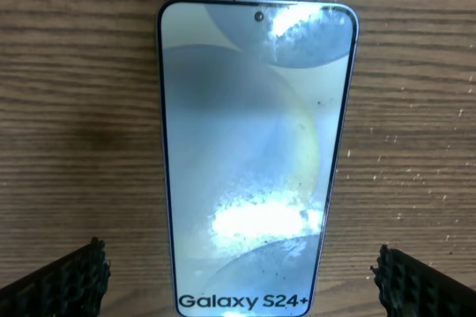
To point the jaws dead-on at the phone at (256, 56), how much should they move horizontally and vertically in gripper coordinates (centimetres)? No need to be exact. The gripper should go 1cm to the right and 6cm up.
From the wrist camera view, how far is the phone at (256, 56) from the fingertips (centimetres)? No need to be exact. The phone lies roughly 7cm from the fingertips.
